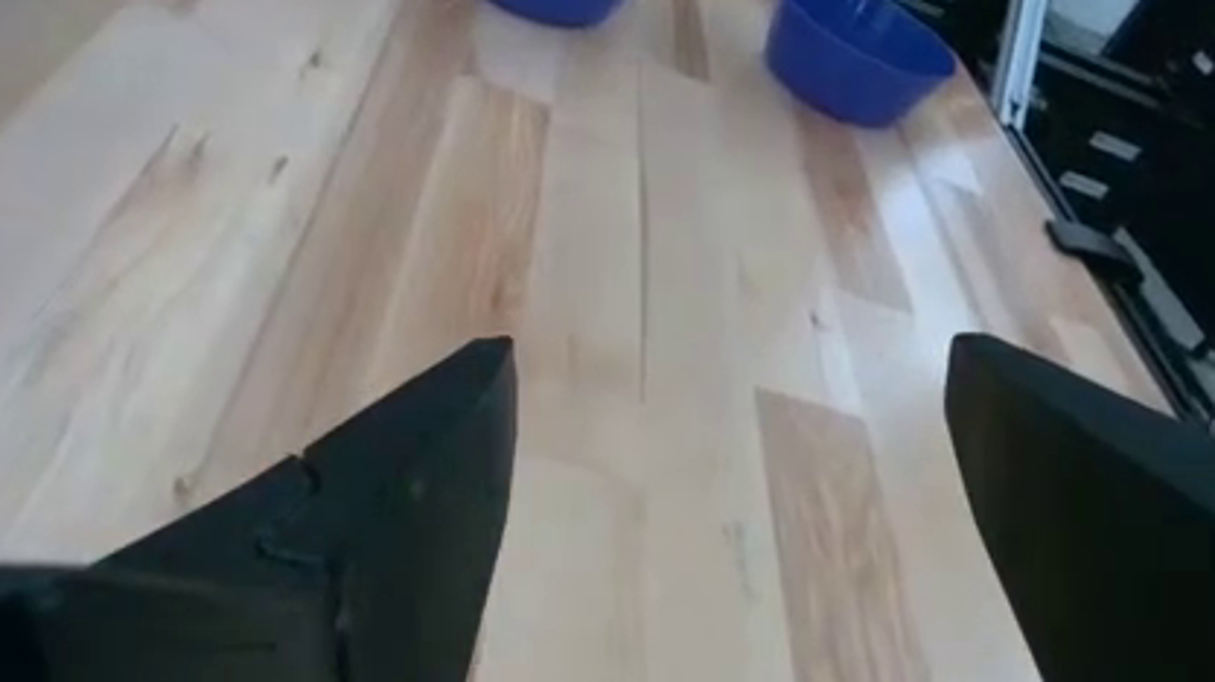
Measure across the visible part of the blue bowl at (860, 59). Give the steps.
True size ~ 10.1 cm
Opposite edges: (776, 15), (930, 92)
Size in pixels = sqrt((930 - 776)**2 + (92 - 15)**2) = 172 px
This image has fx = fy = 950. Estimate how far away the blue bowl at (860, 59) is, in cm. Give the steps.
Depth = focal length * true size / size in pixels = 950 * 10.1 / 172 = 55.8 cm
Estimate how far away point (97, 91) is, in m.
0.33
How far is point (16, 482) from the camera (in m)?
0.21
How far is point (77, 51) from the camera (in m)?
0.34
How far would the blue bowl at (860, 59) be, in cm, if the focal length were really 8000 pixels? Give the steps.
Depth = focal length * true size / size in pixels = 8000 * 10.1 / 172 = 469.8 cm
